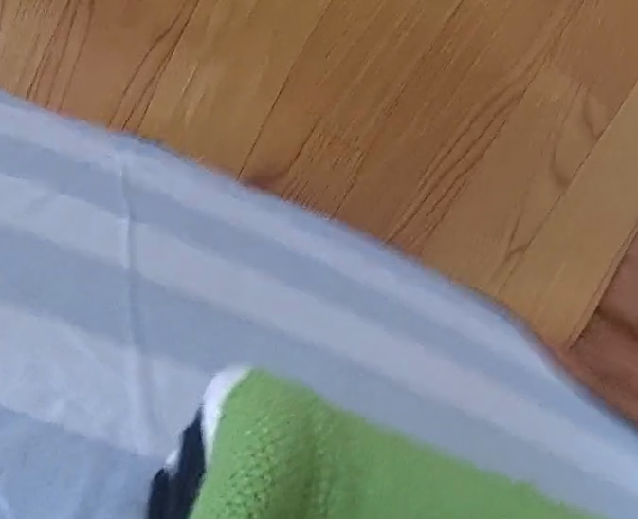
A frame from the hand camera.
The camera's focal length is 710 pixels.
* **wooden panel (x, y):** (307, 21)
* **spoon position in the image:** No spoon visible
* **range to the point at (208, 105):** 0.522 m
